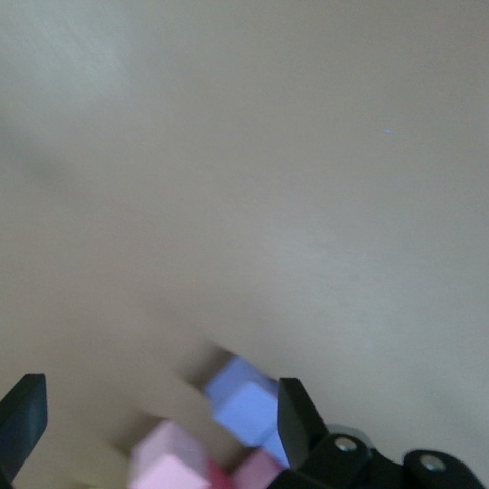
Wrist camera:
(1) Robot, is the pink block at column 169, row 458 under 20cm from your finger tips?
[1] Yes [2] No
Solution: [2] No
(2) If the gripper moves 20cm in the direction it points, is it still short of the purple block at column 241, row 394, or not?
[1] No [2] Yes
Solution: [2] Yes
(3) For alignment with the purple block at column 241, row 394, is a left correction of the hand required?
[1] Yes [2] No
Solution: [2] No
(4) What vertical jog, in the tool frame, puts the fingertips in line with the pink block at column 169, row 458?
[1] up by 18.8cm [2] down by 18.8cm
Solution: [2] down by 18.8cm
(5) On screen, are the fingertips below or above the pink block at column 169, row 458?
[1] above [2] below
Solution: [1] above
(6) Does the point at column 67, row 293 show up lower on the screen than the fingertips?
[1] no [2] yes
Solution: [1] no
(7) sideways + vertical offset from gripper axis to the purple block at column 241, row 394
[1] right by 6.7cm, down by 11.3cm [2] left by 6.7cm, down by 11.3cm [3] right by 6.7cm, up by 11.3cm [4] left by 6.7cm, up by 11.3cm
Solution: [1] right by 6.7cm, down by 11.3cm
